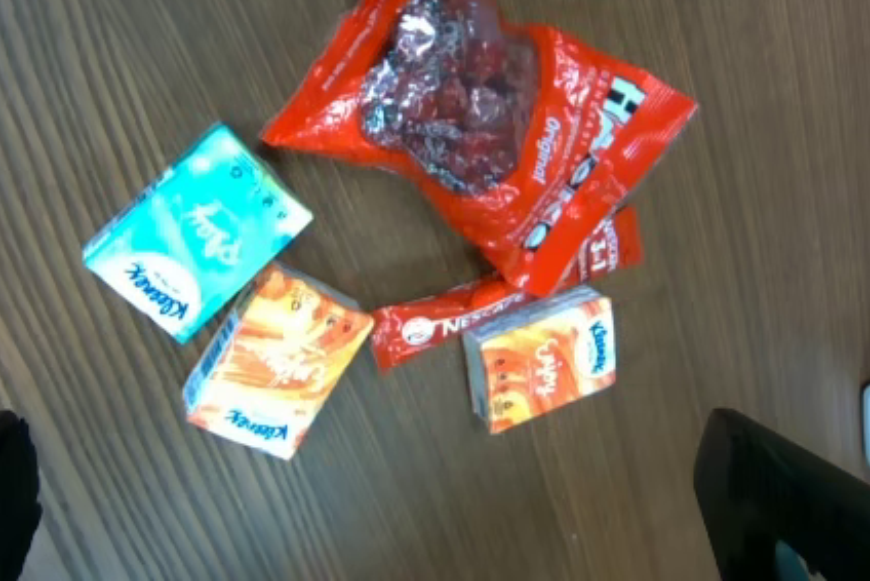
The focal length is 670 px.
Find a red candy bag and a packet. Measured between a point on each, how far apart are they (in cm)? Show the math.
Red candy bag: pixel (462, 99), depth ≈ 26.7 cm
Packet: pixel (212, 220), depth ≈ 25.3 cm
Offset across the image ≈ 10.8 cm
Depth offset = 26.7 − 25.3 = 1.4 cm
Total distance = √(offset across the image² + depth offset²) = √(10.8² + 1.4²) = 10.9 cm
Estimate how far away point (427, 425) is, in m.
0.343
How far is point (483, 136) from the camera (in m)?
0.271
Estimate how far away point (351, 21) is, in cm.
25.4
